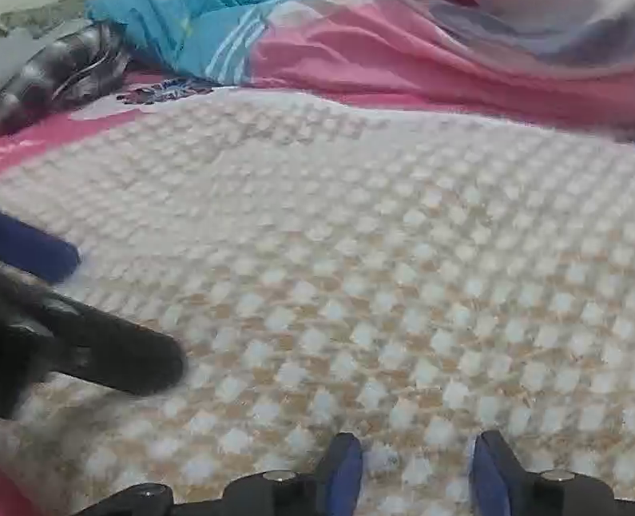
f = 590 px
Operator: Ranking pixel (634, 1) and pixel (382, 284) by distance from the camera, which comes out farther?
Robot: Pixel (634, 1).
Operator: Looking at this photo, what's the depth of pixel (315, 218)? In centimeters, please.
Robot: 22.2 centimetres.
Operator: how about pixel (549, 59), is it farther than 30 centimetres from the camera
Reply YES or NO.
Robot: YES.
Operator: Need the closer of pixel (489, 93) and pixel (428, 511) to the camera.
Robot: Pixel (428, 511).
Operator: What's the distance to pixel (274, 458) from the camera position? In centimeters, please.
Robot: 13.8 centimetres.
